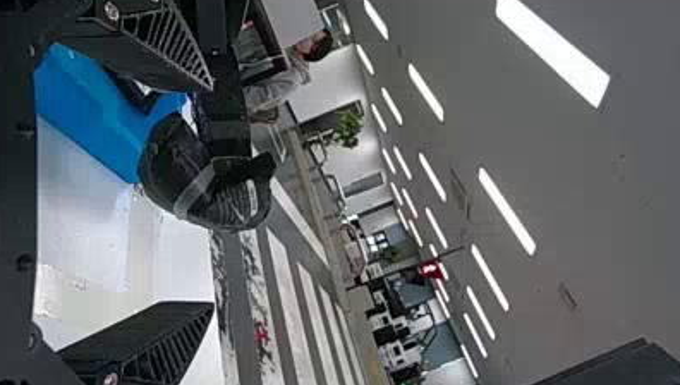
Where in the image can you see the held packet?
(181, 165)

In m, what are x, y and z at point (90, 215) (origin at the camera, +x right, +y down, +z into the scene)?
(-0.284, 0.026, 0.427)

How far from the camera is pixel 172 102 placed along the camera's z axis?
25.09 inches

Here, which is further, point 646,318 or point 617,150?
point 646,318

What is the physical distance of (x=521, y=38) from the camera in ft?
9.872

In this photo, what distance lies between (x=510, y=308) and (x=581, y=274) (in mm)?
2639

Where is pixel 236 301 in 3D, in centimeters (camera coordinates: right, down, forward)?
(-70.4, 74.1, 254.1)

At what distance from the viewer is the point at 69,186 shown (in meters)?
0.414

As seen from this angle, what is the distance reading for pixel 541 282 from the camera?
14.233 ft

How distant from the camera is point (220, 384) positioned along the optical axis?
54.2cm

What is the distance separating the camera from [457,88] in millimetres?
4674

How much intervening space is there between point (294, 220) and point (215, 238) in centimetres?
297.0

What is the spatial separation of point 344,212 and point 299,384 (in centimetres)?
531.6

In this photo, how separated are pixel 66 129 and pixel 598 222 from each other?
3.420 meters

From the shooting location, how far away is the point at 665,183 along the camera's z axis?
2134mm

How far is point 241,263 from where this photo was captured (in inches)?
114.42

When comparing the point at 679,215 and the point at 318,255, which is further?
the point at 318,255

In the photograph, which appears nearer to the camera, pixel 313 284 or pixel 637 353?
pixel 637 353
